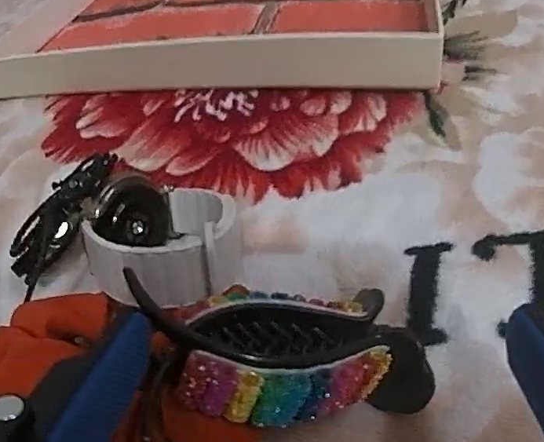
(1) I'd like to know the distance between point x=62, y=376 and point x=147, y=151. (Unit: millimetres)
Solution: 184 millimeters.
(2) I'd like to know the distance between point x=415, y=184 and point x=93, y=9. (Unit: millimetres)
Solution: 375 millimeters.
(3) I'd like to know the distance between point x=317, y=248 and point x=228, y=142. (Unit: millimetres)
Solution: 88 millimeters.
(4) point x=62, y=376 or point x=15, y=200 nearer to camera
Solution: Point x=62, y=376.
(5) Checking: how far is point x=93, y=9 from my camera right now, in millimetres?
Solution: 422 millimeters.
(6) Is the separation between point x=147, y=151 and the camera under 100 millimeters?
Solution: No.
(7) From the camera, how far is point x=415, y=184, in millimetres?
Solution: 210 millimeters.
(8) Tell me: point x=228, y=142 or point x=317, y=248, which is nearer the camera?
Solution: Point x=317, y=248.
